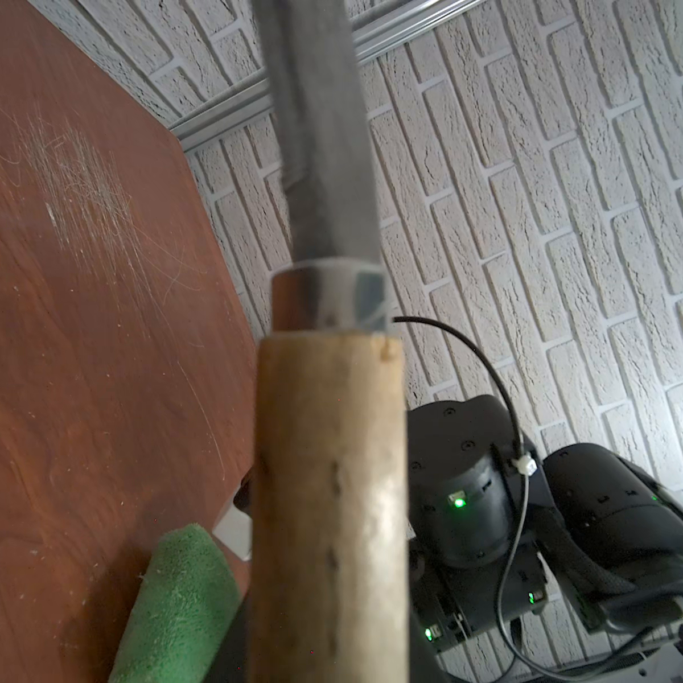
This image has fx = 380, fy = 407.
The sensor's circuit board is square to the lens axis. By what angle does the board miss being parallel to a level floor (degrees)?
84°

